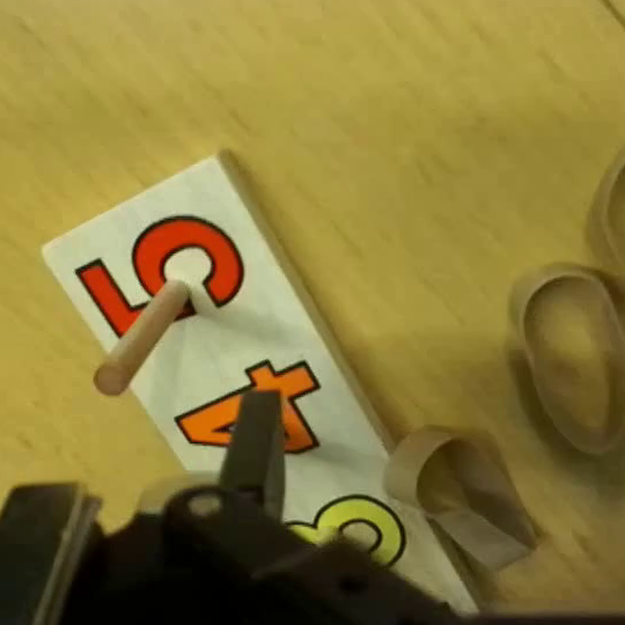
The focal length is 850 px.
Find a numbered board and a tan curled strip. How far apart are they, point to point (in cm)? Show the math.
Numbered board: pixel (247, 340), depth ≈ 21.6 cm
Tan curled strip: pixel (489, 526), depth ≈ 23.3 cm
Offset in the image plane ≈ 8.2 cm
Depth offset = 23.3 - 21.6 = 1.7 cm
Total distance = √(offset in the image plane² + depth offset²) = √(8.2² + 1.7²) = 8.4 cm
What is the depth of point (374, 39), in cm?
19.7
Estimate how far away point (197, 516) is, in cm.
11.1
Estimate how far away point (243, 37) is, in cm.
19.9
